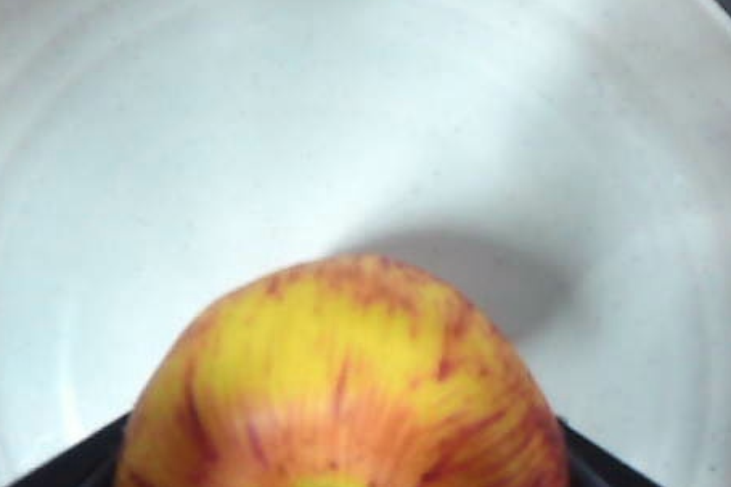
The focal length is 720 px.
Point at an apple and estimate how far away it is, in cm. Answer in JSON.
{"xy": [344, 444], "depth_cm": 8.6}
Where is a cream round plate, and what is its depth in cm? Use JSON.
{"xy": [158, 105], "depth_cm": 15.8}
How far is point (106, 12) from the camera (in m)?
0.15
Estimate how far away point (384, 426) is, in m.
0.09
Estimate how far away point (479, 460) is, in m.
0.09
